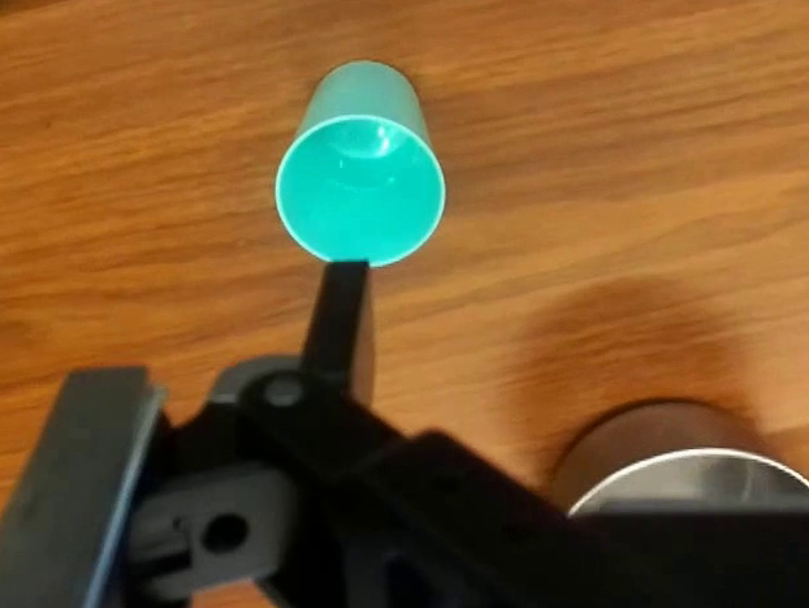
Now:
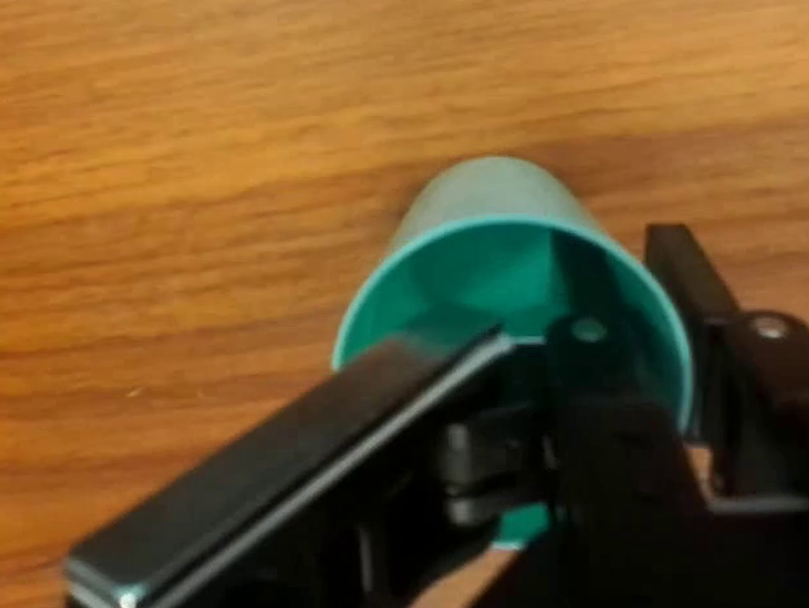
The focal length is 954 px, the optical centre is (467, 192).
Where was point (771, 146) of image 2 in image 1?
[595, 87]
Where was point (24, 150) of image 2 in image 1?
[168, 112]
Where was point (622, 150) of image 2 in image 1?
[512, 93]
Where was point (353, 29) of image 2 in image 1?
[356, 34]
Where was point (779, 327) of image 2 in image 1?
on the gripper
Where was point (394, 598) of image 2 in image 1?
on the gripper
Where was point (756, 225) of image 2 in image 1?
[588, 130]
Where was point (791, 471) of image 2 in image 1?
on the gripper
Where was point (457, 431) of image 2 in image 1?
on the gripper
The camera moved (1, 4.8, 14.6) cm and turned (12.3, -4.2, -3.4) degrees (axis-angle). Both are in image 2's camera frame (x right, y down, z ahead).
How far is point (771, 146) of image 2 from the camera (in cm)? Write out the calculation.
Same point in image 1: (595, 87)
Lens distortion: small
With the camera's turn undone = (595, 87) rotated by (-12.3, 4.2, 3.4) degrees = (667, 303)
Shift in y = 303 − 146 = 157 px
Pixels from centre = 303 − 192 = 111 px
Depth = (focal length × move down − pixels from centre × move ahead) ÷ shift = (954 × 4.8 − 111 × 14.6) ÷ 157 = (4579.2 − 1620.6) ÷ 157 = 2958.6 ÷ 157 = 18.8 cm
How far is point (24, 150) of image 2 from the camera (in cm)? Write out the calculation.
Same point in image 1: (168, 112)
Lens distortion: small
With the camera's turn undone = (168, 112) rotated by (-12.3, 4.2, 3.4) degrees = (242, 302)
Shift in x = 242 − 24 = 218 px
Pixels from centre = 242 − 467 = -225 px
Depth = (focal length × move right − pixels from centre × move ahead) ÷ shift = (954 × 1 − (-225) × 14.6) ÷ 218 = (954 − (-3285)) ÷ 218 = 4239 ÷ 218 = 19.4 cm
